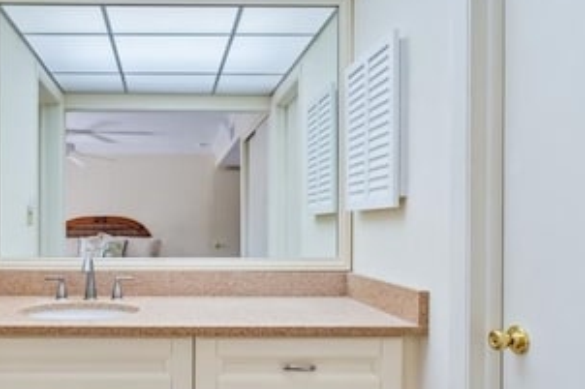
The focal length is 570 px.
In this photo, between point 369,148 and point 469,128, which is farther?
point 369,148

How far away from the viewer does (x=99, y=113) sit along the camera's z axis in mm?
2216

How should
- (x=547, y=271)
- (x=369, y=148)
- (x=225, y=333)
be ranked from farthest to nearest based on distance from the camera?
(x=369, y=148) → (x=225, y=333) → (x=547, y=271)

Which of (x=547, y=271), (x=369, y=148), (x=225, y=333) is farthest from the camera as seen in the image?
(x=369, y=148)

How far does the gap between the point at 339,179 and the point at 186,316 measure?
0.86 meters

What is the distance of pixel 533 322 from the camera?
1.33 meters

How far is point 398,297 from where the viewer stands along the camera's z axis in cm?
178

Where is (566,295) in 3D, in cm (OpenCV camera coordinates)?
(51, 20, 123)

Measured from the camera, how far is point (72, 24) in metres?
2.11

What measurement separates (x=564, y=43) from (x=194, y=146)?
4.36 feet

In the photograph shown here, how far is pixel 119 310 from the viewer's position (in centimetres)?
188

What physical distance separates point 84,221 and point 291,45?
1084 mm

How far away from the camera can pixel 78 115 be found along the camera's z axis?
2193 millimetres

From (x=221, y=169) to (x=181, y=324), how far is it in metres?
0.84

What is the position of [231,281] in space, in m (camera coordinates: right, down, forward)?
(-0.25, 0.34, 2.18)

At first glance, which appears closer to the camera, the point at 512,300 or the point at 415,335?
the point at 512,300

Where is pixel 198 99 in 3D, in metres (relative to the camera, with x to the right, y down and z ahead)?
(-0.39, -0.38, 2.29)

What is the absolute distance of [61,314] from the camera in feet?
6.11

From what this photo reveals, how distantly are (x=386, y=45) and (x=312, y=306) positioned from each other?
0.87m

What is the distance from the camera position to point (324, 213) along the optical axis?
2.29 metres

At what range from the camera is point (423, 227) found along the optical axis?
5.48 feet

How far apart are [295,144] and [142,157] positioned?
0.62 m

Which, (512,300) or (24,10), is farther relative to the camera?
(24,10)
